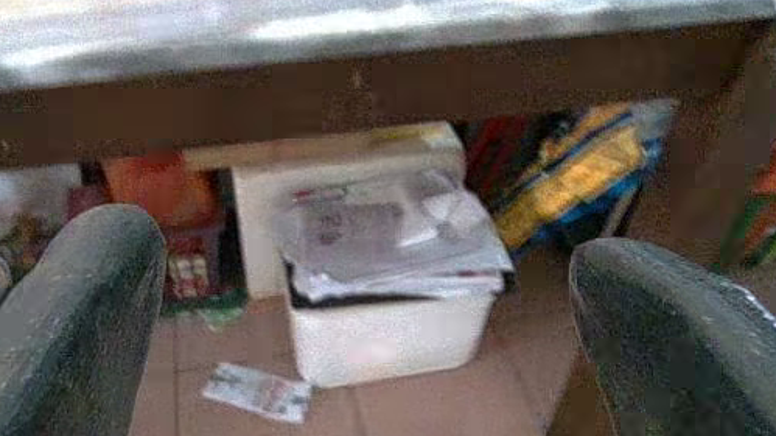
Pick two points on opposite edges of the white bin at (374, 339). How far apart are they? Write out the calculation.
Real size ≈ 28.7 cm
Endpoints: (293, 338), (480, 342)
Size in the image = √((480 − 293)² + (342 − 338)²) = 187 px
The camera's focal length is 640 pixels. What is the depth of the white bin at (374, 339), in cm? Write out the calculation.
Distance from the camera = focal length × real size ÷ size in the image = 640 × 28.7 ÷ 187 = 98.2 cm
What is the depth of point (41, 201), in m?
1.029
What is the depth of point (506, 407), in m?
0.954
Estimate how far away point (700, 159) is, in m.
0.547
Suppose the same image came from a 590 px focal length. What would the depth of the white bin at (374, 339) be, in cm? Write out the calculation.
Distance from the camera = focal length × real size ÷ size in the image = 590 × 28.7 ÷ 187 = 90.6 cm
